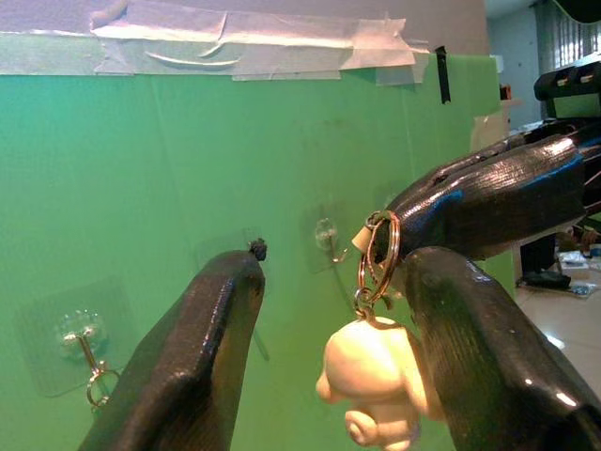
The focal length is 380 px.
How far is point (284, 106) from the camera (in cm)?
29.5
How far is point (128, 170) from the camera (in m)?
0.230
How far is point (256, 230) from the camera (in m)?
0.284
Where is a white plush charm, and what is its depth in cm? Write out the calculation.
Pixel: (370, 362)
Opposite edges: (339, 330), (417, 432)
Size in pixels = √((417 − 339)² + (432 − 330)²) = 128 px
Actual size ≈ 3.2 cm
Distance from the camera = focal length × actual size / size in pixels = 380 × 3.2 / 128 = 9.5 cm
